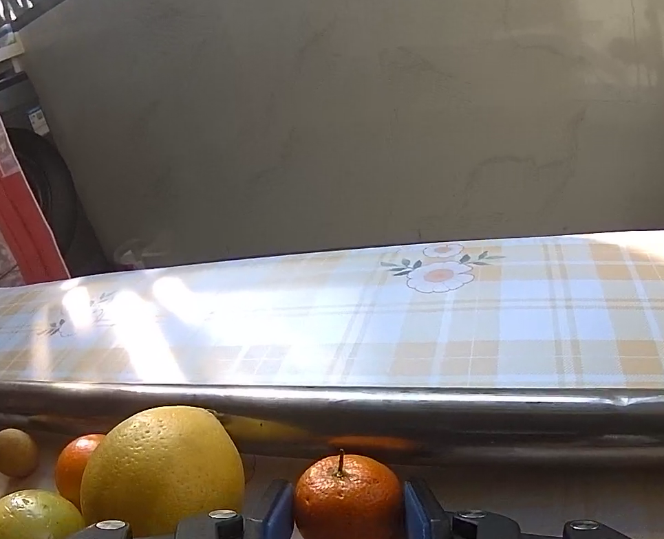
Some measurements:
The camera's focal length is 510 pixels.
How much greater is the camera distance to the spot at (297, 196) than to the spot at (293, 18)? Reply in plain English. About 0.242 metres further away.
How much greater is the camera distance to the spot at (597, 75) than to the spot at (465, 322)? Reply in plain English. About 0.790 metres further away.
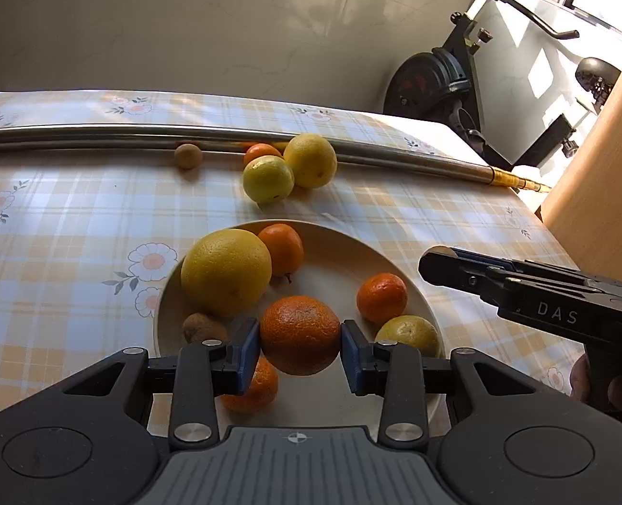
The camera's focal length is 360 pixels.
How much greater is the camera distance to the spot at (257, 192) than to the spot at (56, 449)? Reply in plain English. About 0.274 metres further away.
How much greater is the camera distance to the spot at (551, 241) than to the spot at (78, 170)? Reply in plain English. About 0.174 metres further away.
